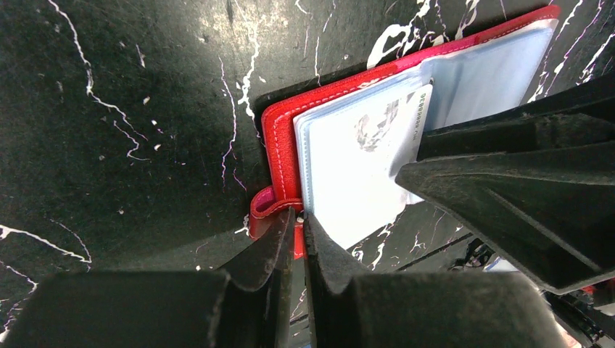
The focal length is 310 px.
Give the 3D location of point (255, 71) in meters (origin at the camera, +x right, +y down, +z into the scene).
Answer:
(-0.015, -0.035, 0.102)

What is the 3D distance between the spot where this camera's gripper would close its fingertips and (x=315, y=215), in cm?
0.9

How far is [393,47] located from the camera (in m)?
0.123

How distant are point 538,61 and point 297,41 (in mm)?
136

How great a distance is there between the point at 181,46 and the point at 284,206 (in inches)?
3.01

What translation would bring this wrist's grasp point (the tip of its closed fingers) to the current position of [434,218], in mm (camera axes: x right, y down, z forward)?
(109, 16, 102)

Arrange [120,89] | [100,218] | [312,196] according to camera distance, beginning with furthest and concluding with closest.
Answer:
[312,196] > [100,218] > [120,89]

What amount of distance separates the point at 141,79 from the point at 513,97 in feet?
0.583

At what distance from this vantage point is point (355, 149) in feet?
0.432

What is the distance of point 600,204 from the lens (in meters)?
0.106

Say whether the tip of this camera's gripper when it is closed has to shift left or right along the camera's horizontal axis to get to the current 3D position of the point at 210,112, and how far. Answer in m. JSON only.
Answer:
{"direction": "left", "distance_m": 0.028}

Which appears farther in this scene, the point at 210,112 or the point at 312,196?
the point at 312,196

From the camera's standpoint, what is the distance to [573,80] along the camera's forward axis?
215 mm

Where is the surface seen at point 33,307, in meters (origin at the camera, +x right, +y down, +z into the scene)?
(-0.027, 0.013, 0.031)

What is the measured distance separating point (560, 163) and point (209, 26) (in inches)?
4.64

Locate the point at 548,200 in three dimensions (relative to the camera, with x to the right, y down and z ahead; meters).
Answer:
(0.091, 0.009, 0.114)

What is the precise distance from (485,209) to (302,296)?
0.143m

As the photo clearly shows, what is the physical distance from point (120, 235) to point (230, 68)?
0.075m

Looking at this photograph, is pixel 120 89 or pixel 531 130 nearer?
pixel 120 89

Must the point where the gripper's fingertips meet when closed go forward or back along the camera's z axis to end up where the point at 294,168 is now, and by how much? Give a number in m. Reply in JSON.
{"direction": "back", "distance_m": 0.018}

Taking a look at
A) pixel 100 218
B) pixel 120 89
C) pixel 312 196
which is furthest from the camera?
pixel 312 196

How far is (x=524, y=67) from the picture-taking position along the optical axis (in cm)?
15.6

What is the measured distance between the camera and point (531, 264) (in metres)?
0.130

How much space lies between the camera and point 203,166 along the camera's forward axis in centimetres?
11.6

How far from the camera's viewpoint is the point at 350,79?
119mm

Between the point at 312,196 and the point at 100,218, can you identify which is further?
the point at 312,196

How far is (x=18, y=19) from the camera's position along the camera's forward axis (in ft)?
0.225
